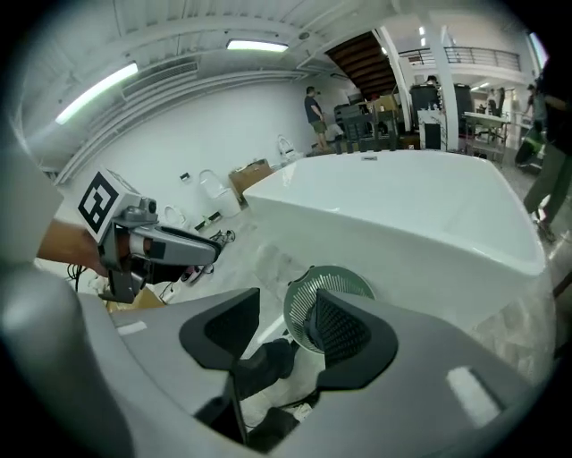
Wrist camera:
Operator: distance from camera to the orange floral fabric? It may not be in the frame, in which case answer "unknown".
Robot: unknown
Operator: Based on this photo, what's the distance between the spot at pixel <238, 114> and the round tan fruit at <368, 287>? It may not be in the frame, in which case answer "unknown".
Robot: unknown
